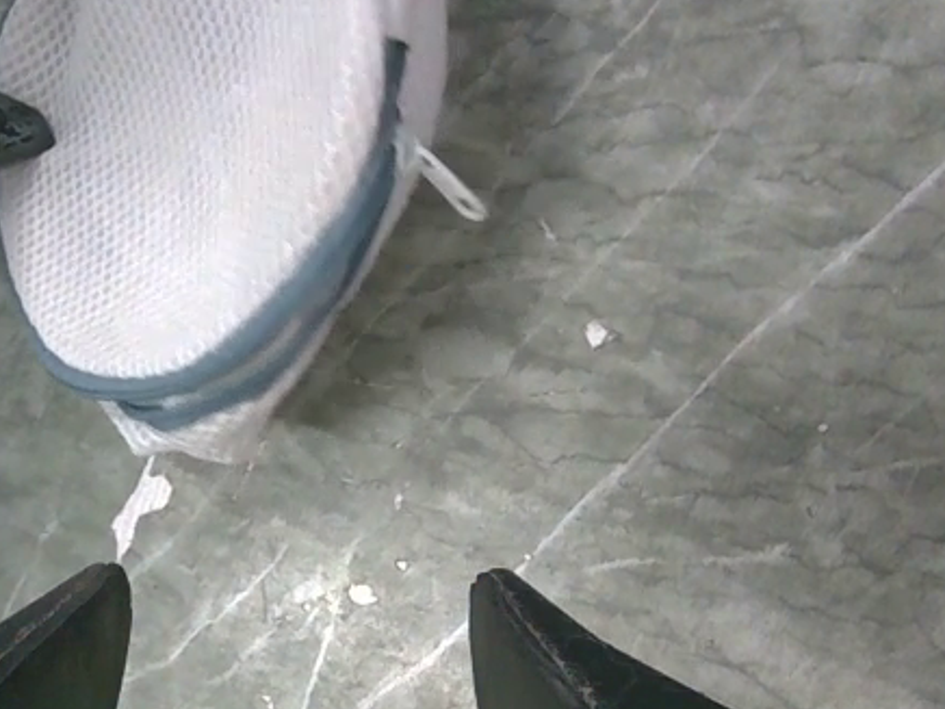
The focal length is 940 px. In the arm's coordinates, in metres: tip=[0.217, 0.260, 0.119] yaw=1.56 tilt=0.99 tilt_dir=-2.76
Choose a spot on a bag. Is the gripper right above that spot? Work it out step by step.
Bag: pixel (202, 148)
Spot straight below the gripper: (528, 546)
Gap right in the image ≈ -0.079 m
Gap up in the image ≈ 0.106 m
Image right, in the arm's axes = (cos(yaw), sin(yaw)) = (cos(1.56), sin(1.56)) = (0.011, 1.000)
Image up, in the arm's axes = (-sin(yaw), cos(yaw)) = (-1.000, 0.011)
Move = gap right × image right + gap up × image up = -0.079 × (0.011, 1.000) + 0.106 × (-1.000, 0.011) = (-0.107, -0.078) m
New position = tip + move = (0.217, 0.260) + (-0.107, -0.078) = (0.110, 0.182) m
Length of the move = √((-0.107)² + (-0.078)²) = 0.132 m
Lined up (within 0.02 m)? 0.132 ≥ 0.02, so no
